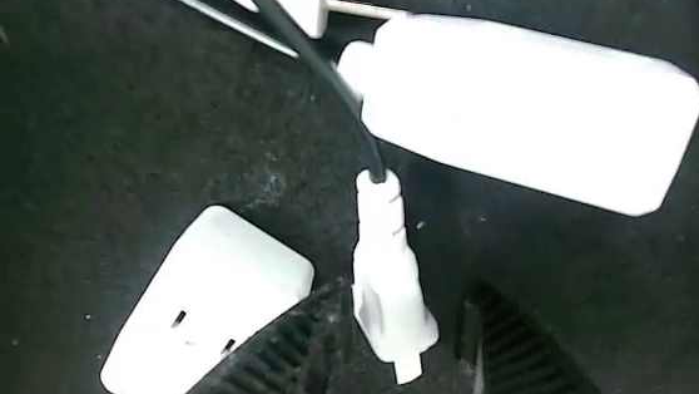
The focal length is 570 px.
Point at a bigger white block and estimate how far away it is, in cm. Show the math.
Pixel: (526, 108)
Edge pixels: (342, 54), (685, 148)
Span in pixels = √((685 - 342)² + (148 - 54)²) = 356 px
Physical span ≈ 5.7 cm
Depth = focal length · physical span / span in pixels = 570 · 5.7 / 356 = 9.1 cm
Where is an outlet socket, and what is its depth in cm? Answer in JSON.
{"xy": [207, 310], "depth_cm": 11.8}
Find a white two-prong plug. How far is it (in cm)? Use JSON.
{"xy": [391, 296], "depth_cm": 11.8}
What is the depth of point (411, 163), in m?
0.122
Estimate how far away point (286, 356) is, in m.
0.102
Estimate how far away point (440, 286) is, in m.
0.136
